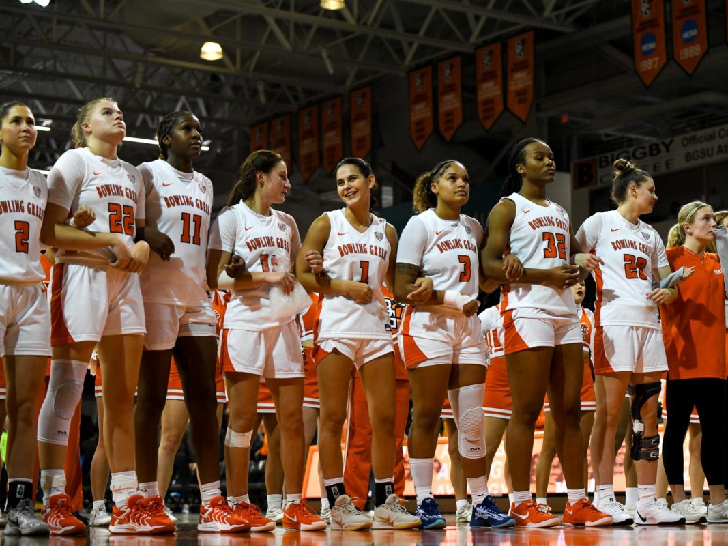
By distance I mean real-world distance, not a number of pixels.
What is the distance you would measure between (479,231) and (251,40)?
11872mm

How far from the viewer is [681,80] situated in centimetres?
1654

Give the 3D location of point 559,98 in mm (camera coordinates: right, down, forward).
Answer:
(3330, -2965, 16903)

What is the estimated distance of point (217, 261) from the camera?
4958 millimetres

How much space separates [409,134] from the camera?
18.6 metres

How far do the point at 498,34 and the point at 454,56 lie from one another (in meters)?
0.89

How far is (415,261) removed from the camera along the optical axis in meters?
5.19

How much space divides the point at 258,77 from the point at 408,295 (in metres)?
13.1

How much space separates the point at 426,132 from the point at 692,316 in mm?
10420

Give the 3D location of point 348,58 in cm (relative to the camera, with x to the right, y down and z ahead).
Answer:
(-25, -363, 1680)

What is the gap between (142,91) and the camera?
1950cm

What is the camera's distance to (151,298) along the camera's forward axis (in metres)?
4.66

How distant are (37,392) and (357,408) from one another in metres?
2.61

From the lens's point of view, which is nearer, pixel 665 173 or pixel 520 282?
pixel 520 282

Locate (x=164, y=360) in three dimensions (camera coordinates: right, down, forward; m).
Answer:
(-0.93, 0.41, 4.65)

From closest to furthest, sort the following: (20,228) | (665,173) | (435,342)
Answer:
(20,228)
(435,342)
(665,173)

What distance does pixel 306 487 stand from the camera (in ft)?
32.7

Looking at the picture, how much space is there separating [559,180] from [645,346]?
1248 cm

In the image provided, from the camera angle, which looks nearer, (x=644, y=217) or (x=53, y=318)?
(x=53, y=318)

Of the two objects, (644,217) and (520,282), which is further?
(644,217)

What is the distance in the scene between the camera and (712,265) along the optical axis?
5.87 meters

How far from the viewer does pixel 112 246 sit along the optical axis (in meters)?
4.33

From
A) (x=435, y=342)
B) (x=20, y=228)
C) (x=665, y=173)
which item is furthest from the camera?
(x=665, y=173)
